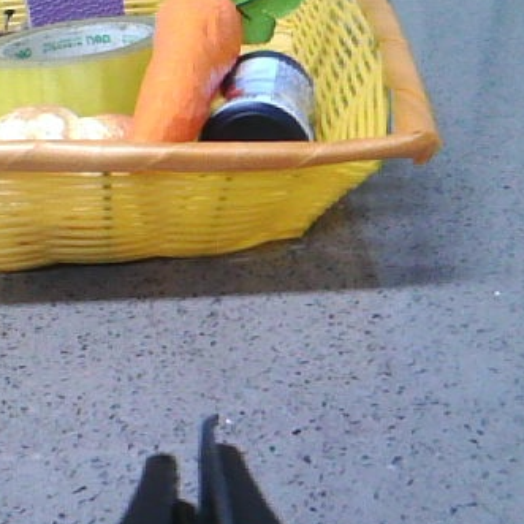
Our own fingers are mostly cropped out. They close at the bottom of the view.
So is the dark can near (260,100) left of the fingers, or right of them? right
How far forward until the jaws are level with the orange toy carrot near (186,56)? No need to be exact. 23 cm
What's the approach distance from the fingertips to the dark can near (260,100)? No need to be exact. 22 cm
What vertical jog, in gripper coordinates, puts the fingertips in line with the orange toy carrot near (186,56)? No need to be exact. up: 5 cm
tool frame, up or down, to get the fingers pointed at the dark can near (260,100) up
